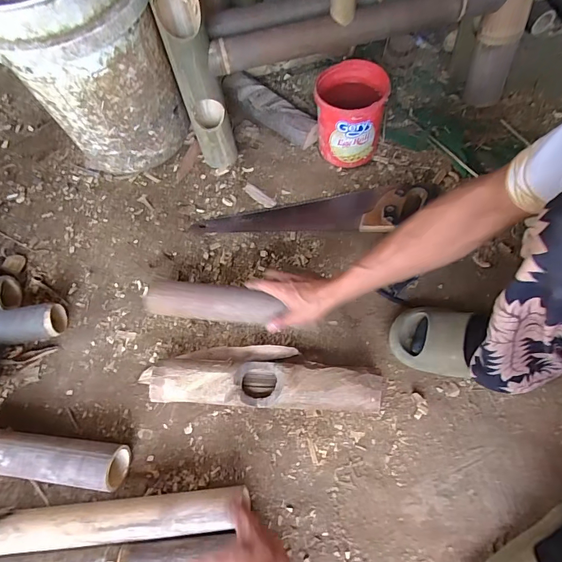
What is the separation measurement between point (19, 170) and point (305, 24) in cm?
75.2

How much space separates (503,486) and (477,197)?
43.2cm

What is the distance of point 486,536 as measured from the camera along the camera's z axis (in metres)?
0.523

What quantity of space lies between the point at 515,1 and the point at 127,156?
836mm

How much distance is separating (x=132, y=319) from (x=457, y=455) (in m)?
0.604

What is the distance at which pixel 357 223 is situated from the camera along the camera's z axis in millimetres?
745

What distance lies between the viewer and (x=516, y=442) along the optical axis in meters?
0.574

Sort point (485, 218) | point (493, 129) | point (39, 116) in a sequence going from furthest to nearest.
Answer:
point (39, 116)
point (493, 129)
point (485, 218)

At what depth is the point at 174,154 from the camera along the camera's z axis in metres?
0.870

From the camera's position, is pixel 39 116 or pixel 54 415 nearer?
pixel 54 415

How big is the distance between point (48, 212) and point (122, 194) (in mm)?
177

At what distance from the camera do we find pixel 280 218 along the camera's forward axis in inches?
30.55

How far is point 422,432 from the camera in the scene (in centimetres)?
59.1

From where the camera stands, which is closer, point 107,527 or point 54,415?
point 107,527

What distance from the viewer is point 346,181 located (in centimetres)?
81.6

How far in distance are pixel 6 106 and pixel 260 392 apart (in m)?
1.032

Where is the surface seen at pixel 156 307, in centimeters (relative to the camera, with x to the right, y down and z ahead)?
(-21.5, 4.6, 64.2)

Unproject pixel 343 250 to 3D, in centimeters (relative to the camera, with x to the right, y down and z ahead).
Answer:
(12.3, -6.0, 73.6)

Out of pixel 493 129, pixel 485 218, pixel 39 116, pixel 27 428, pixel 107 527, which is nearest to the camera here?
pixel 485 218

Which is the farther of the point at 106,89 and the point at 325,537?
the point at 106,89

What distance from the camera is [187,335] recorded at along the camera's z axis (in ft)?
2.254

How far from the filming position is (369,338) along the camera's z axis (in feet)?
2.166

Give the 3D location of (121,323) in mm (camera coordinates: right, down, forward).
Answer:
(-303, 81, 705)
